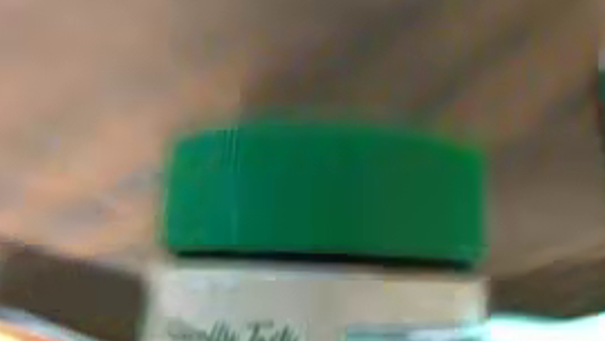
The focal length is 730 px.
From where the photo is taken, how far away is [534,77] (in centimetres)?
18.4

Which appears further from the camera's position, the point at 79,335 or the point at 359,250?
the point at 79,335

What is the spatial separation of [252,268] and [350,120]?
81mm

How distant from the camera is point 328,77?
0.190 m

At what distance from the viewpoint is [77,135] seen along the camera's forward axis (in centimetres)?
19.4

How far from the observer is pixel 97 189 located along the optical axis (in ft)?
0.627

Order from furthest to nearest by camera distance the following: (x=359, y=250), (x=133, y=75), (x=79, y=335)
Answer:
(x=133, y=75) → (x=79, y=335) → (x=359, y=250)

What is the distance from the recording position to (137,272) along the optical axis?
7.35 inches

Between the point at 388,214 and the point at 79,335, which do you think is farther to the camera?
the point at 79,335

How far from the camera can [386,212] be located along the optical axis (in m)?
0.115

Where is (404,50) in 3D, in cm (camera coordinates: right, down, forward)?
(2.7, -3.2, 18.9)

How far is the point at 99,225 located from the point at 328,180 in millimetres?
94

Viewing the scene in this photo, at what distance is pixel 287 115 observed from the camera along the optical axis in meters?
0.189

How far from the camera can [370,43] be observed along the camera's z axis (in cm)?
19.0

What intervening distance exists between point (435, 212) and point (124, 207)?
9.7 cm

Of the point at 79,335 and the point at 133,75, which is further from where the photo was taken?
the point at 133,75

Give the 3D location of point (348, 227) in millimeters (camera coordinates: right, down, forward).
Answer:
(7, 9, 113)

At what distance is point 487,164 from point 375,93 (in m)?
0.034

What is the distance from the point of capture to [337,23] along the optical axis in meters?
0.192

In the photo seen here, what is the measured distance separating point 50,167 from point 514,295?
4.78 inches

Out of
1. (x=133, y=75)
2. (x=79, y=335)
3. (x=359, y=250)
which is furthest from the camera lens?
(x=133, y=75)

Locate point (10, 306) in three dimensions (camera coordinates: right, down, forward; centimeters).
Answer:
(-7.1, 3.3, 18.8)
